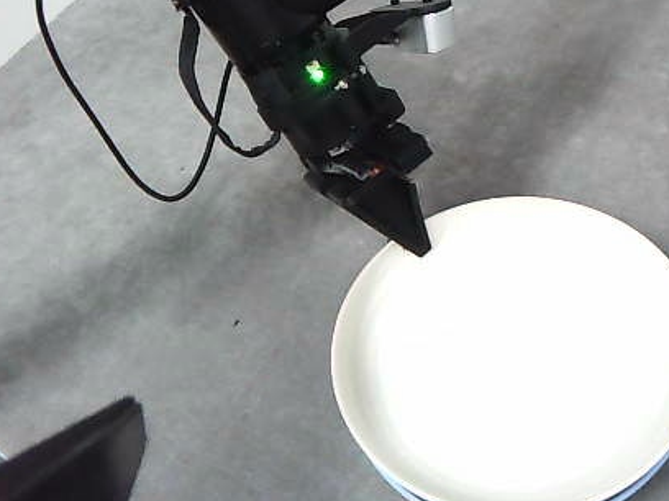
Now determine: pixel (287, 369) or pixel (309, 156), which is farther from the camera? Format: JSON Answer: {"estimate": "pixel (287, 369)"}
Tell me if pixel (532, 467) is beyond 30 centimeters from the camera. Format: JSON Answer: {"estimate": true}
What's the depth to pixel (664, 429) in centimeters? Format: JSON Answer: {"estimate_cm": 36.0}
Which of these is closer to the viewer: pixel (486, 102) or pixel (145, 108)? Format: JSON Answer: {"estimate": "pixel (486, 102)"}
